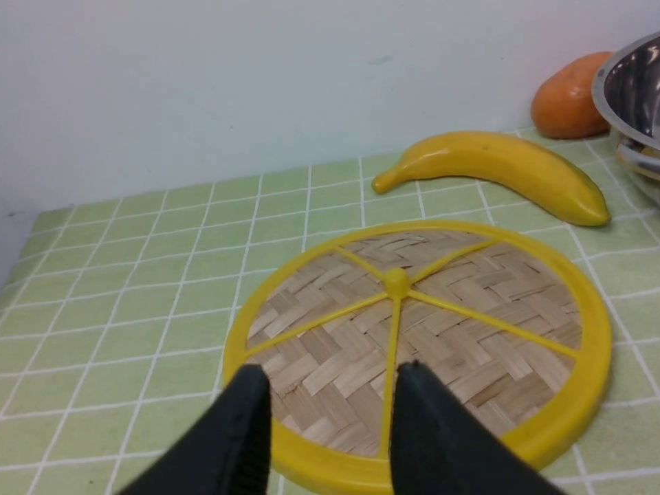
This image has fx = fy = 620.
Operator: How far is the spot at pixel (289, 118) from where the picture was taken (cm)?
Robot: 55.1 centimeters
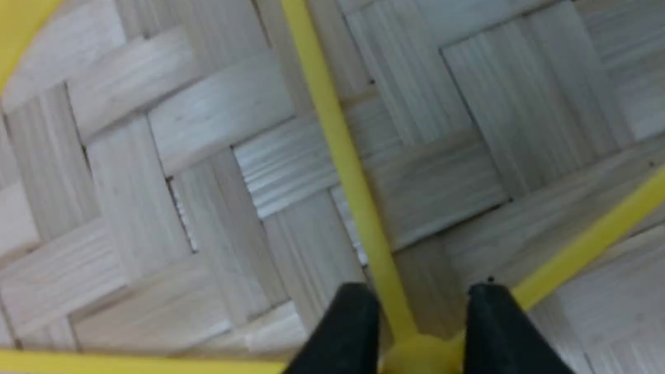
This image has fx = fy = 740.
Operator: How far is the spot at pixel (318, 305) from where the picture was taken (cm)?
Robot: 12.3 centimeters
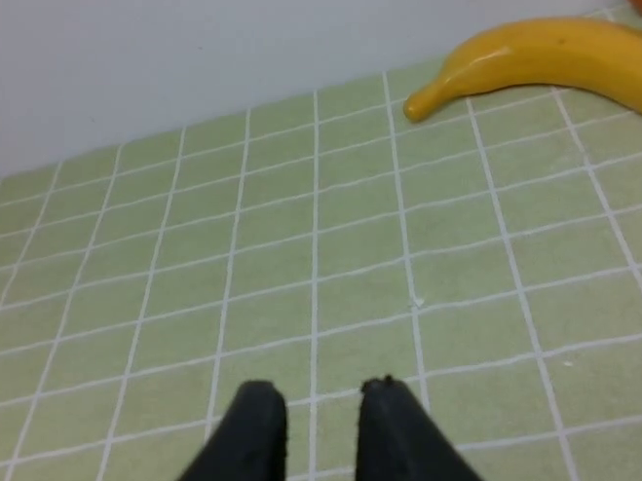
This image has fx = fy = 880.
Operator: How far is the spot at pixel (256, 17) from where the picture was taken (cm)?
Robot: 54.6 centimeters
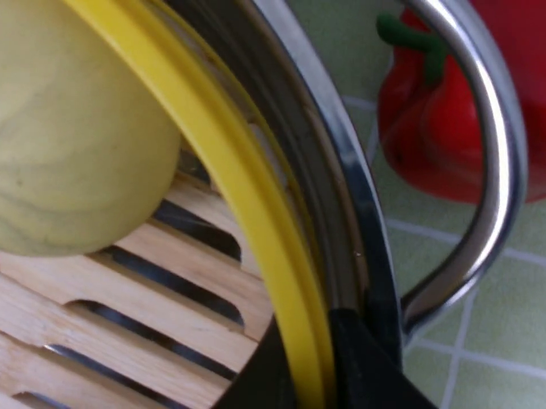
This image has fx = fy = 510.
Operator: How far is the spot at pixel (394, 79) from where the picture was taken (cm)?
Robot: 15.9 centimeters
